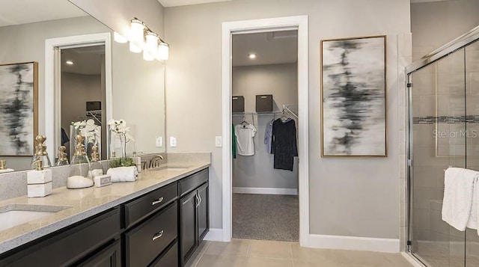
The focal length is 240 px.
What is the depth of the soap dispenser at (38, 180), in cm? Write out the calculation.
Edge pixels: (39, 159), (39, 197)
Physical size ≈ 19.6 cm
Size in the image = 197 - 159 = 38 px
Depth = focal length · physical size / size in the image = 240 · 19.6 / 38 = 123.8 cm
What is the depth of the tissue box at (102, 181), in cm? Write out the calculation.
Edge pixels: (93, 182), (111, 179)
Physical size ≈ 11.1 cm
Size in the image = √((111 - 93)² + (182 - 179)²) = 18 px
Depth = focal length · physical size / size in the image = 240 · 11.1 / 18 = 148.0 cm
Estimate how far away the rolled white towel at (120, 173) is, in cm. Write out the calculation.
Edge pixels: (106, 174), (138, 172)
Physical size ≈ 21.8 cm
Size in the image = √((138 - 106)² + (174 - 172)²) = 32 px
Depth = focal length · physical size / size in the image = 240 · 21.8 / 32 = 163.5 cm
